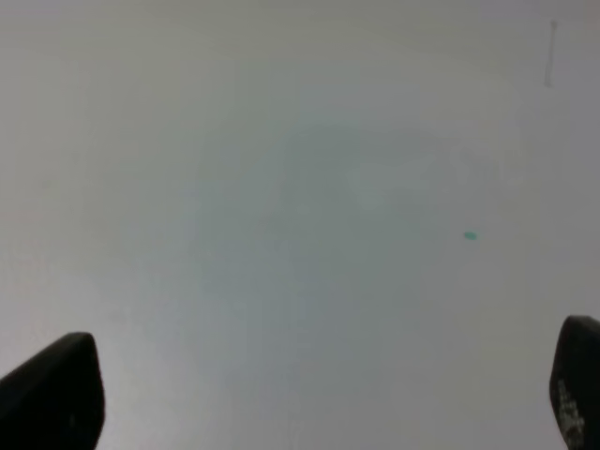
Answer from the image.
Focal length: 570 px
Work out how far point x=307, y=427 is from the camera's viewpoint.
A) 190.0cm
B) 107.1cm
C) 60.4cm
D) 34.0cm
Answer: D)
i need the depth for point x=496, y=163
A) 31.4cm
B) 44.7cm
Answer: B)
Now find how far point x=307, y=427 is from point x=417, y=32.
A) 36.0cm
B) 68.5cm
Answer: A)
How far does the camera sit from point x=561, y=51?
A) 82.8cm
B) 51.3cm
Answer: B)
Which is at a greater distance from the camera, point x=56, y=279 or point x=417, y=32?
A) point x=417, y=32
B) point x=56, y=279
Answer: A)
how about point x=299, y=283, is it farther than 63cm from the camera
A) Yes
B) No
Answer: B)
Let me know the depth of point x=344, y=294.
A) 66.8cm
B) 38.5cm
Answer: B)
